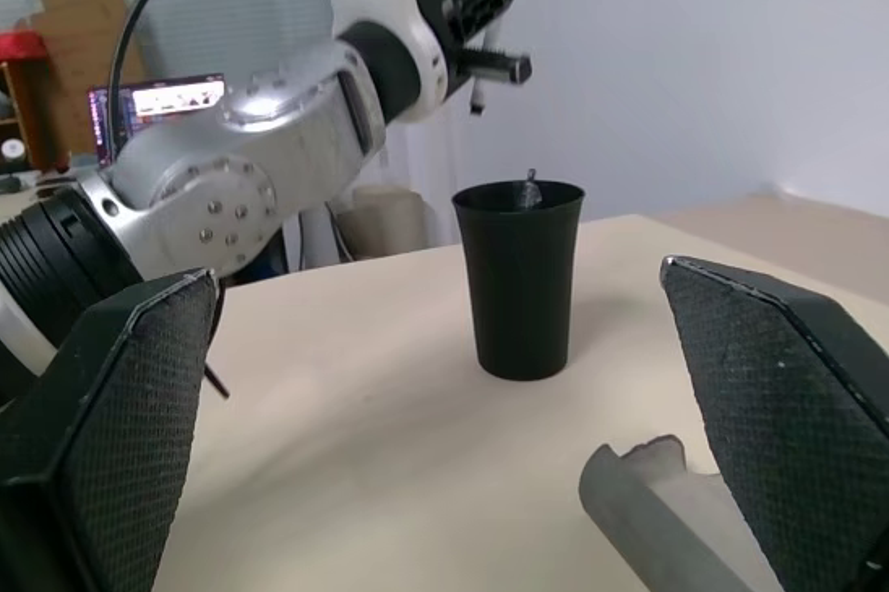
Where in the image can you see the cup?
(521, 279)
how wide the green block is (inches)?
no green block visible
